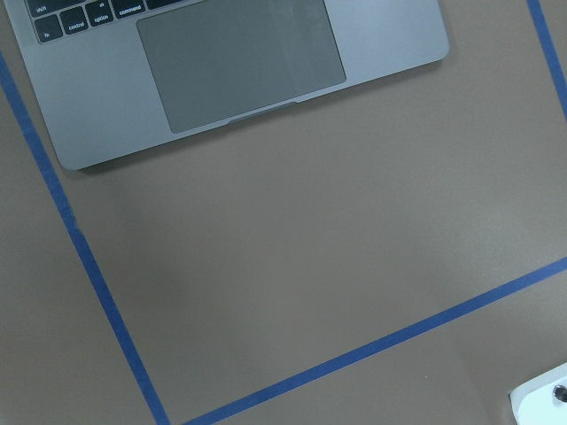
(1) What is the Euclidean distance between pixel 242,386 and pixel 408,397 in inches?
Solution: roughly 5.4 inches
(2) Estimate the true distance between pixel 528,355 and pixel 320,123. Report lengths in inches.
Solution: Roughly 10.3 inches.
(3) Pixel 134,165 is how far from pixel 254,177 in inches?
Solution: Close to 3.6 inches.
(4) what is distance of pixel 408,397 to the camera
Report lengths in inches.
Solution: I'd estimate 13.4 inches.
(5) Is the separation between pixel 320,123 and the camera under 20 inches? (Y/N)
Solution: Y
(6) Give me the depth of pixel 134,165. Report lengths in inches.
Solution: It's 12.2 inches away.
